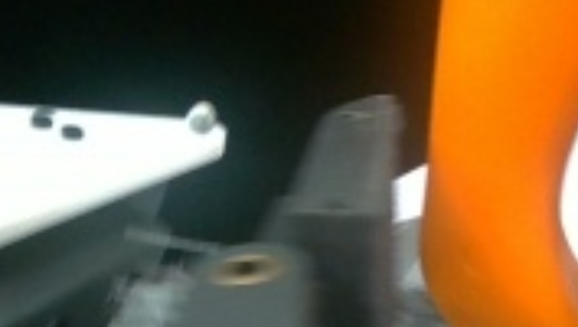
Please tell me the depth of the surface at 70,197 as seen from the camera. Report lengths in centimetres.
13.5cm

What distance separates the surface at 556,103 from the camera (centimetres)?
8.7cm

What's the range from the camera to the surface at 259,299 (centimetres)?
6.6cm

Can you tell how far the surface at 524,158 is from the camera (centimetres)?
8.9cm

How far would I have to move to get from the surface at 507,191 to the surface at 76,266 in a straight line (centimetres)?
9.0cm

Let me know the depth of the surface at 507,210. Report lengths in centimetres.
9.0cm

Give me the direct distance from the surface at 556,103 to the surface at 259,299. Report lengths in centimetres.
4.7cm

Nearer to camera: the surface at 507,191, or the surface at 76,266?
The surface at 507,191

